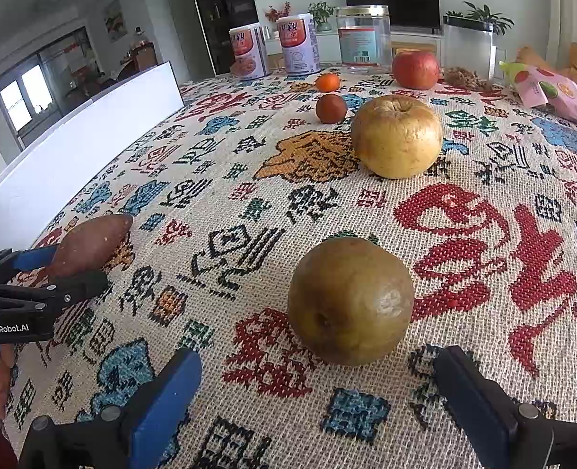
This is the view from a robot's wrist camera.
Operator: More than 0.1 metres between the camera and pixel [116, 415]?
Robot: no
